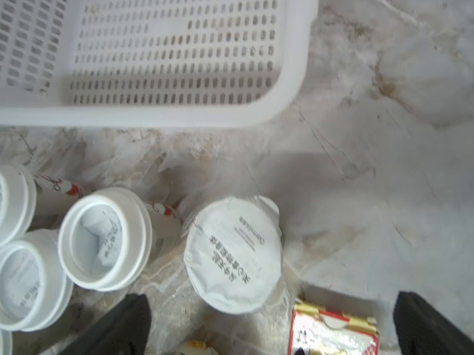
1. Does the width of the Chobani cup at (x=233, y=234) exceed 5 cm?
yes
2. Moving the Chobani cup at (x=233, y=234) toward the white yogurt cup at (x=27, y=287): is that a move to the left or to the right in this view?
left
